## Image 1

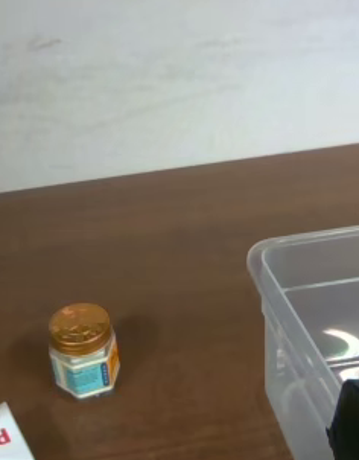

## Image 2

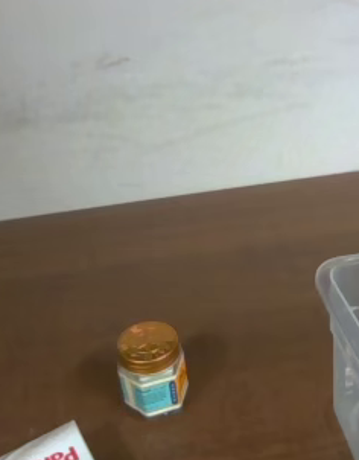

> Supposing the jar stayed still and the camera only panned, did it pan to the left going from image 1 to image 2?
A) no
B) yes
B
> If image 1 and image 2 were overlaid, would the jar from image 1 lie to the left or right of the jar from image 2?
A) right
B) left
B
